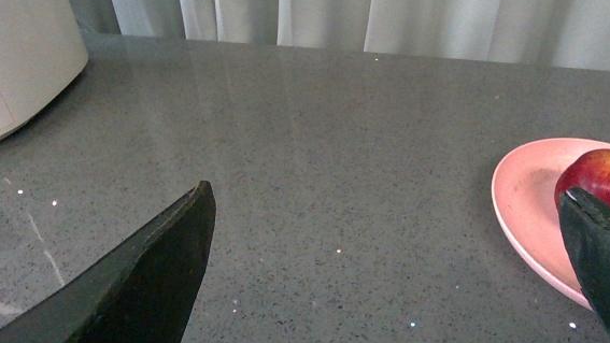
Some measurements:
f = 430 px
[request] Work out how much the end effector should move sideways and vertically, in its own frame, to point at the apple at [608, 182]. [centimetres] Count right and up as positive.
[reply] 22.0, -16.8
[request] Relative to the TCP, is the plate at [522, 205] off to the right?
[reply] Yes.
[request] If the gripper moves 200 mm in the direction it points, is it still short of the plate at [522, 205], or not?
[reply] Yes.
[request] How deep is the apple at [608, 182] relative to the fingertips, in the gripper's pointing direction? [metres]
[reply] 0.209
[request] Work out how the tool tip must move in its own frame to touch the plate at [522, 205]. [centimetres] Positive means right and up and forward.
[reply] 17.1, -22.8, 24.5
